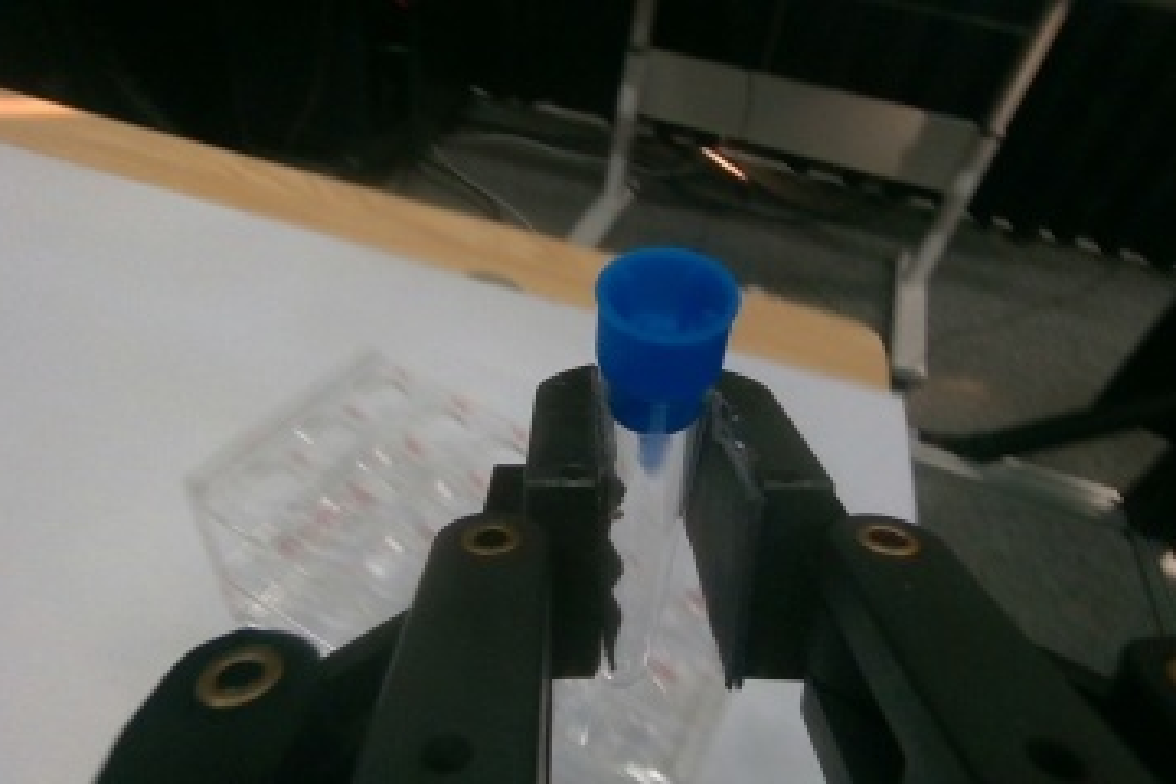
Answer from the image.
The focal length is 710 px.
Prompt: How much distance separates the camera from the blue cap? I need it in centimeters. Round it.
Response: 8

